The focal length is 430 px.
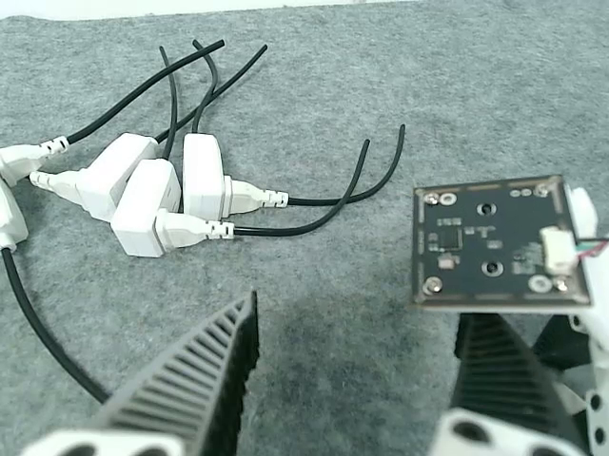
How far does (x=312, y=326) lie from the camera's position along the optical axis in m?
0.18

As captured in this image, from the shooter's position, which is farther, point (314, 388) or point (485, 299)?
point (314, 388)

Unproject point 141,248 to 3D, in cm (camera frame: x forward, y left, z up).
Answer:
(18.1, 6.5, -0.9)

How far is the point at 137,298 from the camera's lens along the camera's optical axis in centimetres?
17.7

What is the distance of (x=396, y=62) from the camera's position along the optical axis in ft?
0.79

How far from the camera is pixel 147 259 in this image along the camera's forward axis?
185 millimetres

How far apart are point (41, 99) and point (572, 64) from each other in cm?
30.6

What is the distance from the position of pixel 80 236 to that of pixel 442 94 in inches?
7.71

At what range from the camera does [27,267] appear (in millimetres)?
182

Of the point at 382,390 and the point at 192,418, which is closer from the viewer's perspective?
the point at 192,418

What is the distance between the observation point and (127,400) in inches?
3.53

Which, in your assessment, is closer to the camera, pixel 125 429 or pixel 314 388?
pixel 125 429

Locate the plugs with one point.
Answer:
(143, 209)

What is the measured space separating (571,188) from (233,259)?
0.18m

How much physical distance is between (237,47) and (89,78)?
0.08 m

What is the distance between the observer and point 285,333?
0.17 metres

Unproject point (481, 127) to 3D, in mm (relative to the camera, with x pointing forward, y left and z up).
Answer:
(231, -100, 53)

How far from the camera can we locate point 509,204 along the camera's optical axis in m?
0.11
